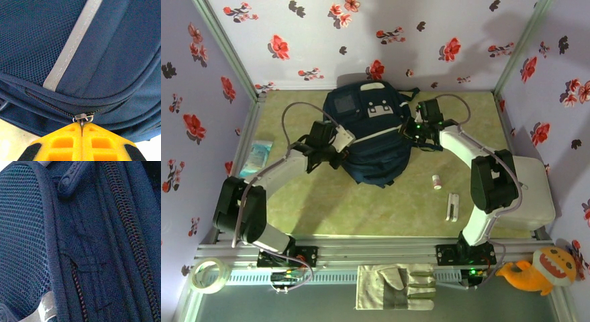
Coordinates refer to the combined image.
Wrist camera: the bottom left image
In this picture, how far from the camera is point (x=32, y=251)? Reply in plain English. The image puts point (x=32, y=251) at a depth of 11.1 cm.
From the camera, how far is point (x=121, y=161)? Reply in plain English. The distance from the camera to point (x=121, y=161) is 12.4 cm.
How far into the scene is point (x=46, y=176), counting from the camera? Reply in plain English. The range from the camera to point (x=46, y=176) is 11.4 cm.
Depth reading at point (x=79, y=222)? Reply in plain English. From the lens, point (x=79, y=222) is about 11.0 cm away.
